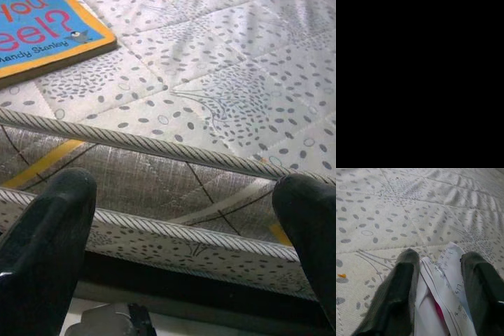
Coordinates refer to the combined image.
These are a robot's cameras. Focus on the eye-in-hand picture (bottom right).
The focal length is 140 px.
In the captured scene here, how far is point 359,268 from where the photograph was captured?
0.134m

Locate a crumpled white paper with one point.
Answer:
[447,283]

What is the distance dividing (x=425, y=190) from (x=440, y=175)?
14.5 cm

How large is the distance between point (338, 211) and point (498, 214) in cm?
39.3

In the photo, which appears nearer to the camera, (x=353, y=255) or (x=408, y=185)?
(x=353, y=255)

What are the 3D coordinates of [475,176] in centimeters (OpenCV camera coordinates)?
(23.5, -32.1, 58.4)

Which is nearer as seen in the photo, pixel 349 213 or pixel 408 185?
pixel 349 213

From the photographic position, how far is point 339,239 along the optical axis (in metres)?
0.146

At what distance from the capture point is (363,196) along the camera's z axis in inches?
8.02

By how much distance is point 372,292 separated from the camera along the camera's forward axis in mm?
125

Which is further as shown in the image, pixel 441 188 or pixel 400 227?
pixel 441 188

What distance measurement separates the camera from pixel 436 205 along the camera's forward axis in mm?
274

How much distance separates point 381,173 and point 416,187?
6.9 centimetres

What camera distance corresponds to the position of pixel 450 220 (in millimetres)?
258

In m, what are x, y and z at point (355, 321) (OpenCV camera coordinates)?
(-0.048, 0.051, 0.108)

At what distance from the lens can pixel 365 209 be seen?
18.9cm

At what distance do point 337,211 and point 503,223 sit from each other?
375mm

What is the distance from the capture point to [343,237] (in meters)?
0.149
